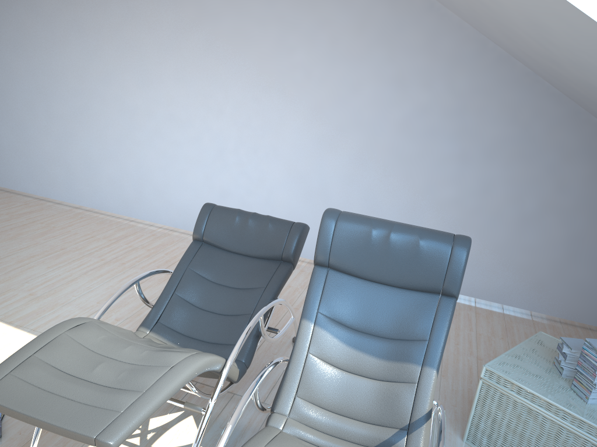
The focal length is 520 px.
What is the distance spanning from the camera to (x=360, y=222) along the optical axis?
2.57m

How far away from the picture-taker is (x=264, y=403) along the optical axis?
121 inches

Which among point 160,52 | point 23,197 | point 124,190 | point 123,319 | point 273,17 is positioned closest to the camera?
point 123,319

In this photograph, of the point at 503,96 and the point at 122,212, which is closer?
the point at 503,96

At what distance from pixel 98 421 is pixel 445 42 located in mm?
3933

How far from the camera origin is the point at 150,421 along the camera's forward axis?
2800mm

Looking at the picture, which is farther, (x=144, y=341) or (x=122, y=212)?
(x=122, y=212)

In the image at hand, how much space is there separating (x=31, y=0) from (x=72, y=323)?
15.2ft

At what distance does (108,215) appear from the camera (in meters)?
5.90

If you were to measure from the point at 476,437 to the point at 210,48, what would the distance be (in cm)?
405

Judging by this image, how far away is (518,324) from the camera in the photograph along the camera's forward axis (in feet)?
14.9

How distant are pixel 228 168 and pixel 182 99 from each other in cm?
84

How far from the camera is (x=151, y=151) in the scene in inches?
217

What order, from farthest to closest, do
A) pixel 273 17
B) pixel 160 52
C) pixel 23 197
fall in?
pixel 23 197
pixel 160 52
pixel 273 17

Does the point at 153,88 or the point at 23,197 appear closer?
the point at 153,88

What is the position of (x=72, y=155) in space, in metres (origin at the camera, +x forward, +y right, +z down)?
(5.84, -2.55, -0.77)

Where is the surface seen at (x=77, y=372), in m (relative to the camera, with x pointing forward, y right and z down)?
(2.04, -0.88, 0.59)

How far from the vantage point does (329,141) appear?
4910 millimetres

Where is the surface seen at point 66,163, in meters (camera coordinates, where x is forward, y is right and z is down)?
(5.90, -2.64, -0.68)

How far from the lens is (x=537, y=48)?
9.53 ft

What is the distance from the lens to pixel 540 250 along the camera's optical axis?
15.0ft

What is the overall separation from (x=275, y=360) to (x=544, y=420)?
141 centimetres

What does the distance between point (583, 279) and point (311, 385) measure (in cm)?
326
